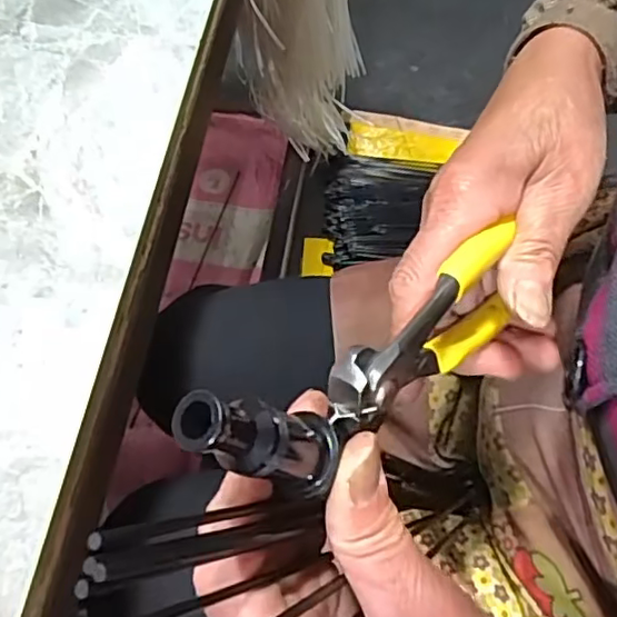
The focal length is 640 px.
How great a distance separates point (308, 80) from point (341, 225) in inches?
11.15

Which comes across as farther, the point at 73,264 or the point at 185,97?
the point at 185,97

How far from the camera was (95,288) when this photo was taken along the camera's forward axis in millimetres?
346

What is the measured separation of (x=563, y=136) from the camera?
0.251 meters

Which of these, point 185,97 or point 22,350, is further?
point 185,97

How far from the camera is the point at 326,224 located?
4.127 ft

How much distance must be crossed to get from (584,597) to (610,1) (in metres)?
0.307

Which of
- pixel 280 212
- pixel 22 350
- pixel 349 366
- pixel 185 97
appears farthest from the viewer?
pixel 280 212

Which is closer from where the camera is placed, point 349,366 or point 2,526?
point 349,366

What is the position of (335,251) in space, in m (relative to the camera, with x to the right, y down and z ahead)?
(0.050, -0.116, 1.217)

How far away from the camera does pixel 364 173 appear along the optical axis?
4.241 ft

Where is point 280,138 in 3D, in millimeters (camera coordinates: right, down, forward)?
(-61, -377, 1355)

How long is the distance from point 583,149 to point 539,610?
269 mm

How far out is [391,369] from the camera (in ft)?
0.702

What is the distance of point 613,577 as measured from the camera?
357 millimetres

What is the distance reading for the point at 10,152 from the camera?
38.8cm

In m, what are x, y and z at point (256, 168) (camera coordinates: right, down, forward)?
(-0.113, -0.307, 1.342)

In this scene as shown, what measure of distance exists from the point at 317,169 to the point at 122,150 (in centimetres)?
93.5

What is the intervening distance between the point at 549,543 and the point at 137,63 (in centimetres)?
38.6

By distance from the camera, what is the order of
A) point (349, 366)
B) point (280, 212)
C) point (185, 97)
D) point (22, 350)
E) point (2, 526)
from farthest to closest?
point (280, 212) > point (185, 97) > point (22, 350) > point (2, 526) > point (349, 366)

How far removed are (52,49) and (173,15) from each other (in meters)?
0.088

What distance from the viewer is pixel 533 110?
0.837 ft

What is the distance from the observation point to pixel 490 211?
0.249 m
